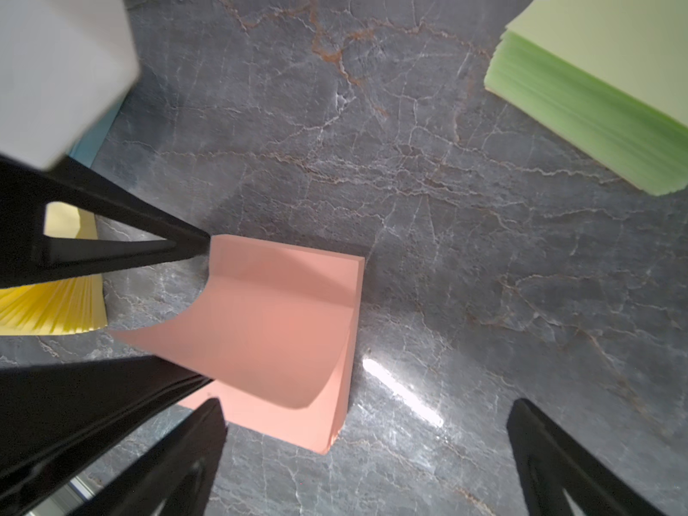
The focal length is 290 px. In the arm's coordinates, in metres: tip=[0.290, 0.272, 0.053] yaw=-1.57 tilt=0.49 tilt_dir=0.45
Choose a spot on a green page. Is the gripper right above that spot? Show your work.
Green page: pixel (683, 54)
Where the gripper would land: (388, 360)
Gap right in the image ≈ 0.101 m
Gap up in the image ≈ 0.113 m
Image right, in the arm's axes = (cos(yaw), sin(yaw)) = (cos(-1.57), sin(-1.57)) = (0.001, -1.000)
Image up, in the arm's axes = (-sin(yaw), cos(yaw)) = (1.000, 0.001)
Move = gap right × image right + gap up × image up = 0.101 × (0.001, -1.000) + 0.113 × (1.000, 0.001) = (0.113, -0.101) m
Goal = tip + move = (0.290, 0.272) + (0.113, -0.101) = (0.403, 0.171) m
Length of the move = √(0.113² + (-0.101)²) = 0.152 m
Lined up (within 0.02 m)? 0.152 ≥ 0.02, so no
